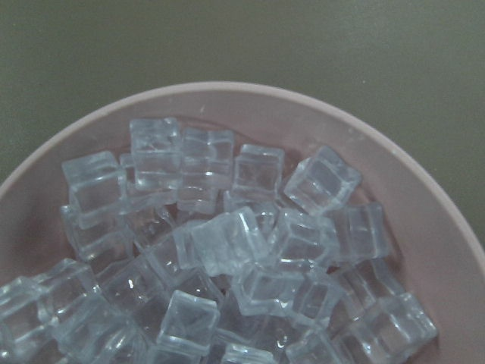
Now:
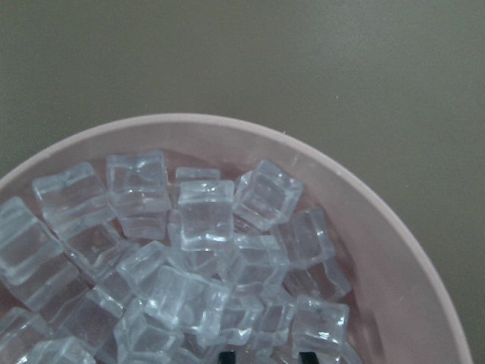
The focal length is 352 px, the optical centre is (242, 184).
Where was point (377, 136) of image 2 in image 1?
[403, 122]
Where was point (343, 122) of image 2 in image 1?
[369, 108]
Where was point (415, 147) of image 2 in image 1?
[443, 133]
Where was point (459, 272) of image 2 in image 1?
out of view
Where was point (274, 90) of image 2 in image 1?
[299, 76]
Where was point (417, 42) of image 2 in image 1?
[443, 28]
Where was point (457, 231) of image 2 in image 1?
out of view
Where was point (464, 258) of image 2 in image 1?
out of view
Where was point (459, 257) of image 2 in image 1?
out of view
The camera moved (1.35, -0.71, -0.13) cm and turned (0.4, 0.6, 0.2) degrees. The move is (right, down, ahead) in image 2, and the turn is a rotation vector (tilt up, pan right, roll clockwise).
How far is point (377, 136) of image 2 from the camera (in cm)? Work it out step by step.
Same point in image 1: (403, 122)
Lens distortion: small
With the camera's turn undone = (403, 122) rotated by (-0.4, -0.6, -0.2) degrees = (398, 124)
Disparity in x = 398 − 377 = 21 px
Pixels from centre = 398 − 242 = 156 px
Depth = (focal length × move right − pixels from centre × move ahead) ÷ disparity = (352 × 1.35 − 156 × (-0.13)) ÷ 21 = (475.2 − (-20.28)) ÷ 21 = 495.48 ÷ 21 = 23.6 cm
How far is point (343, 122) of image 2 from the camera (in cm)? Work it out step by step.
Same point in image 1: (369, 108)
Lens distortion: small
With the camera's turn undone = (369, 108) rotated by (-0.4, -0.6, -0.2) degrees = (364, 110)
Disparity in x = 364 − 343 = 21 px
Pixels from centre = 364 − 242 = 122 px
Depth = (focal length × move right − pixels from centre × move ahead) ÷ disparity = (352 × 1.35 − 122 × (-0.13)) ÷ 21 = (475.2 − (-15.86)) ÷ 21 = 491.06 ÷ 21 = 23.4 cm
